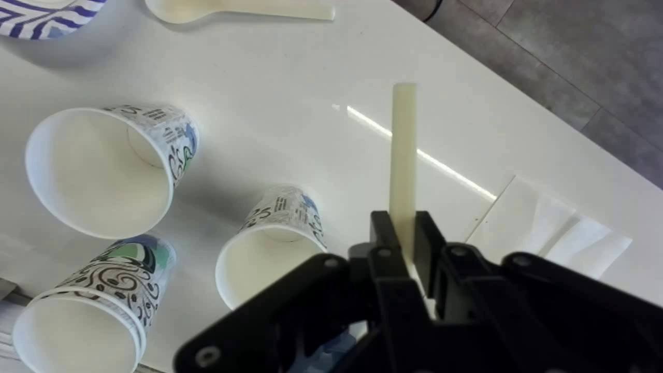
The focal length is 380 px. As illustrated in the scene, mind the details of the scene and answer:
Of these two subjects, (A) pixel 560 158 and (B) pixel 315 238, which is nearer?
(B) pixel 315 238

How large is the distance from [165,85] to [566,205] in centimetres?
40.4

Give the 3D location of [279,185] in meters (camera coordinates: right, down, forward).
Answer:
(-0.053, -0.004, 0.370)

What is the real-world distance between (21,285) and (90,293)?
208 mm

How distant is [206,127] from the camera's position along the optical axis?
1.140 feet

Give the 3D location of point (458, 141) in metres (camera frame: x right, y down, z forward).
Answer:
(0.118, -0.046, 0.361)

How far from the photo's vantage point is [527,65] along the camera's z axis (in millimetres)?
1189

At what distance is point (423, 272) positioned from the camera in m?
0.146

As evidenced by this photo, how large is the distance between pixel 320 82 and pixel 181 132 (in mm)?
126

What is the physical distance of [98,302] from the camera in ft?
0.861

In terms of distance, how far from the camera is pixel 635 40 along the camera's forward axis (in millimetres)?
1165

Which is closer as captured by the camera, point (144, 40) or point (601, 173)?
point (144, 40)

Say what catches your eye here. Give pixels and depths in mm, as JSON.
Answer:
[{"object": "plastic spoon", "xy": [403, 145], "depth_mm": 164}, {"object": "table", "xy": [290, 99], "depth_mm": 342}]

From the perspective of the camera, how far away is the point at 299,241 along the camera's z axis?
38.6cm

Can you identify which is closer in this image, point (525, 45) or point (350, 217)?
point (350, 217)

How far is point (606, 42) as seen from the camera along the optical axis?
45.90 inches

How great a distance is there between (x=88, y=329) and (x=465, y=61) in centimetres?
38.1

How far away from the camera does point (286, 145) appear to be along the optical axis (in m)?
0.357
